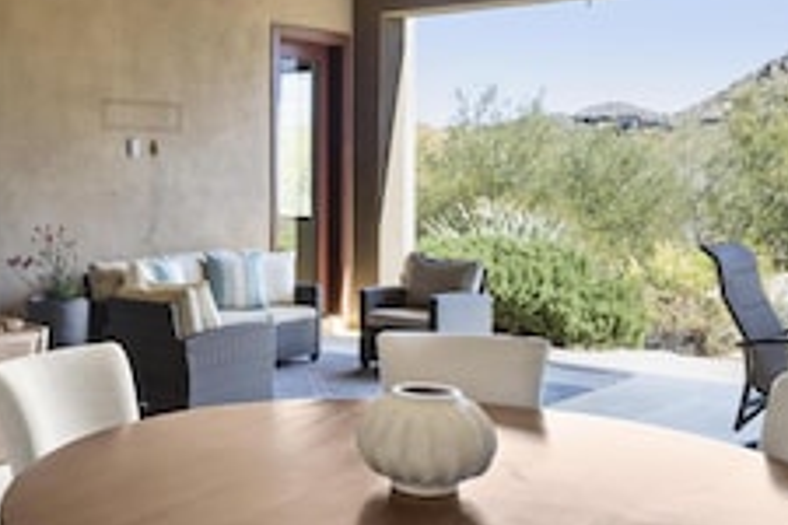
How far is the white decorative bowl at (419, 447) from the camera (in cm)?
190.9
